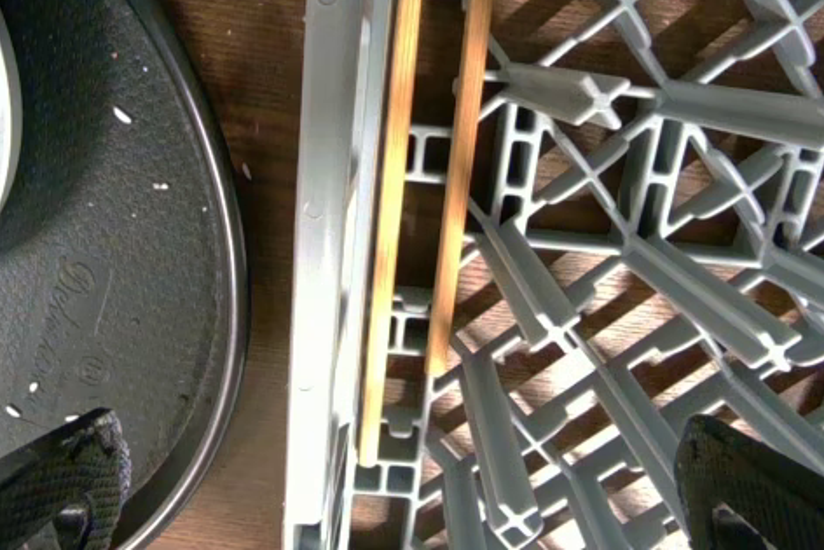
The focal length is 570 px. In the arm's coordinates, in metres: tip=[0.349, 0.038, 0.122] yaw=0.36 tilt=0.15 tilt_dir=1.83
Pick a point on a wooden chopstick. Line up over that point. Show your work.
Wooden chopstick: pixel (458, 175)
Where the gripper would land: (389, 249)
Error right in the picture ~ 0.022 m
Error up in the picture ~ 0.027 m
Picture right, in the arm's axes = (cos(yaw), sin(yaw)) = (cos(0.36), sin(0.36)) = (0.936, 0.352)
Picture up, in the arm's axes = (-sin(yaw), cos(yaw)) = (-0.352, 0.936)
Move = error right * picture right + error up * picture up = 0.022 * (0.936, 0.352) + 0.027 * (-0.352, 0.936) = (0.011, 0.033) m
Target = tip + move = (0.349, 0.038) + (0.011, 0.033) = (0.360, 0.071) m
Length of the move = sqrt(0.011**2 + 0.033**2) = 0.035 m
Lined up to begin with (within 0.02 m)? 0.035 >= 0.02, so no
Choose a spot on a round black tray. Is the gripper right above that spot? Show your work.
Round black tray: pixel (89, 316)
Where the gripper would land: (389, 249)
Error right in the picture ~ -0.122 m
Error up in the picture ~ -0.036 m
Picture right, in the arm's axes = (cos(yaw), sin(yaw)) = (cos(0.36), sin(0.36)) = (0.936, 0.352)
Picture up, in the arm's axes = (-sin(yaw), cos(yaw)) = (-0.352, 0.936)
Move = error right * picture right + error up * picture up = -0.122 * (0.936, 0.352) + (-0.036) * (-0.352, 0.936) = (-0.102, -0.077) m
Target = tip + move = (0.349, 0.038) + (-0.102, -0.077) = (0.247, -0.039) m
Length of the move = sqrt((-0.102)**2 + (-0.077)**2) = 0.128 m
Lined up (within 0.02 m)? 0.128 >= 0.02, so no
